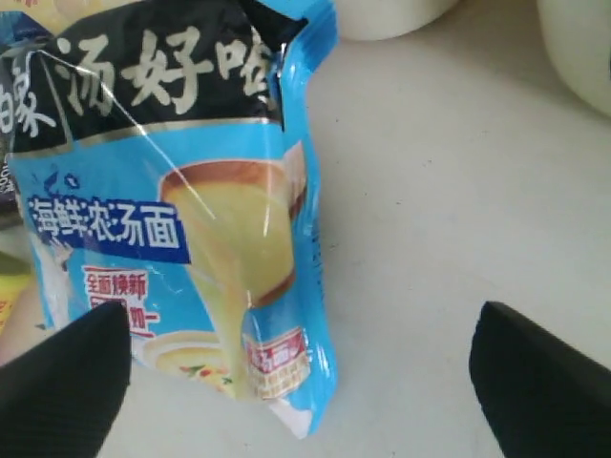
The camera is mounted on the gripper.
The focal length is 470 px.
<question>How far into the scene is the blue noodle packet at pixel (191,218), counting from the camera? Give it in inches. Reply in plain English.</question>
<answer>The camera's distance to the blue noodle packet at pixel (191,218) comes out to 5.8 inches.</answer>
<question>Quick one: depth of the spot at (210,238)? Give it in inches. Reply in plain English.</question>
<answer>The scene depth at the spot at (210,238) is 5.7 inches.</answer>
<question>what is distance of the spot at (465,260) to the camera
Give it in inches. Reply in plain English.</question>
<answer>Seen from the camera, the spot at (465,260) lies at a depth of 6.6 inches.</answer>
